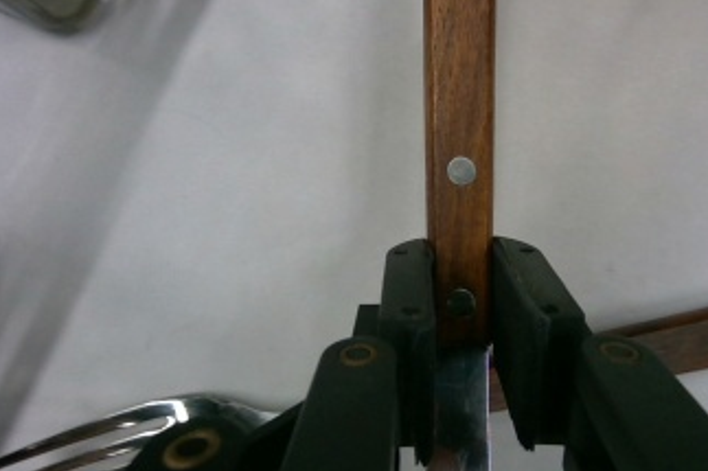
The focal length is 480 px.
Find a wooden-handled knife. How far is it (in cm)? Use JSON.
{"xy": [459, 123], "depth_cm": 8.6}
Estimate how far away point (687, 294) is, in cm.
13.5
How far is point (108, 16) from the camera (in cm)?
12.5
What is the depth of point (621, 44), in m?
0.136
